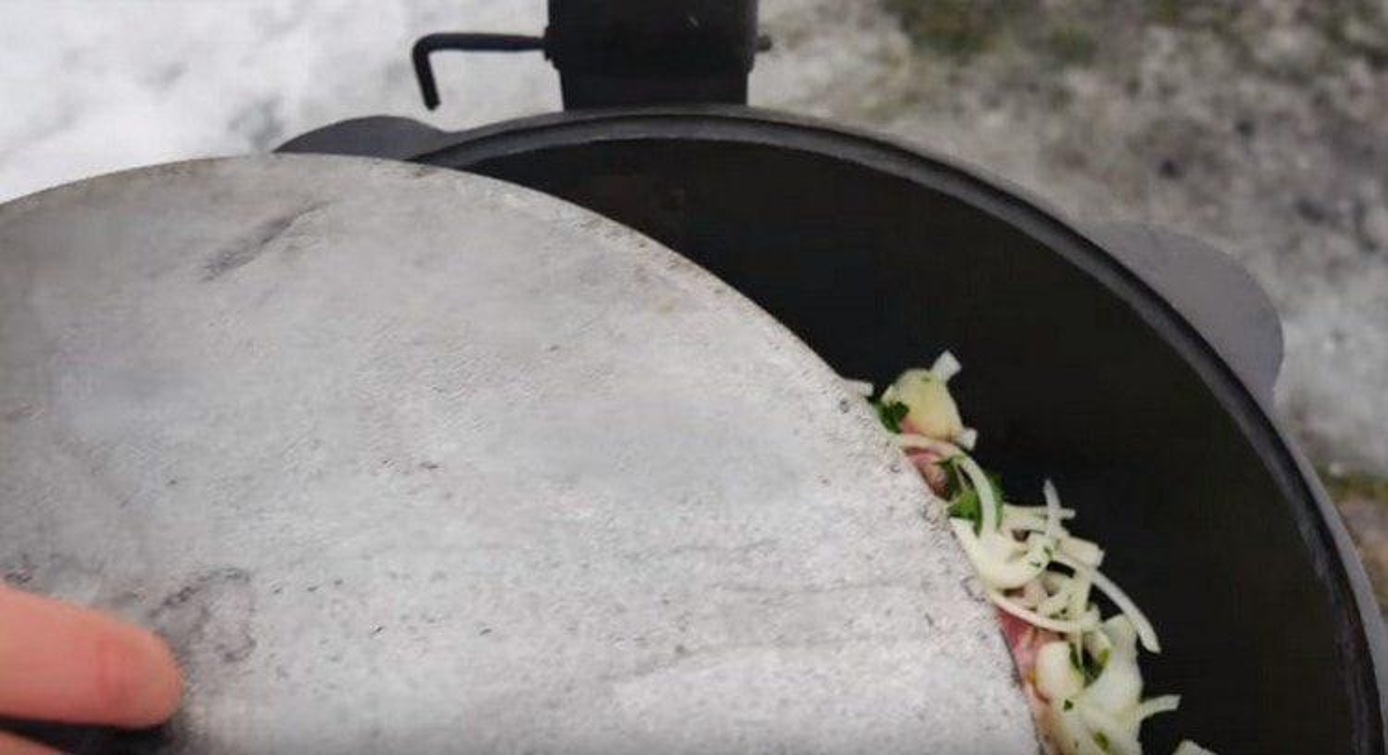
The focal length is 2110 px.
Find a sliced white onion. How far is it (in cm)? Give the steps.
Location: (1118, 602)
Endpoints: (1055, 554), (1161, 646)
Size in pixels = √((1161 - 1055)² + (646 - 554)²) = 140 px
Physical size ≈ 5.5 cm
Depth = focal length · physical size / size in pixels = 2110 · 5.5 / 140 = 82.9 cm
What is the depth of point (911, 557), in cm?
56.6
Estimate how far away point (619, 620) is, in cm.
56.0
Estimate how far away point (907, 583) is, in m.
0.56
